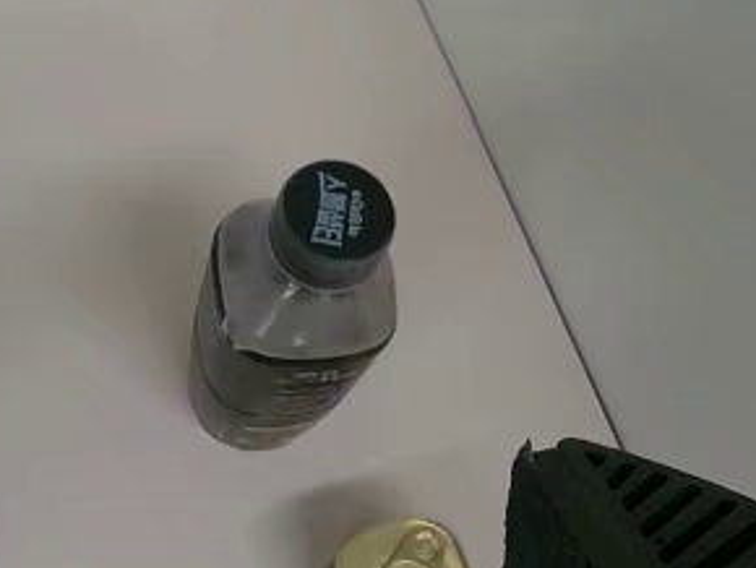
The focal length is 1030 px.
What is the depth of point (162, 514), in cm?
45.7
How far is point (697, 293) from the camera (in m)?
0.434
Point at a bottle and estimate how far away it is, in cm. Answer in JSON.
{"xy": [295, 311], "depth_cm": 35.3}
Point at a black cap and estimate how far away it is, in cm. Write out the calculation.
Pixel: (329, 220)
Opposite edges: (302, 282), (359, 167)
Apparent size = sqrt((359 - 302)**2 + (282 - 167)**2) = 128 px
True size ~ 4.3 cm
Depth = focal length * true size / apparent size = 1030 * 4.3 / 128 = 34.6 cm
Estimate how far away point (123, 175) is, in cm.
51.3
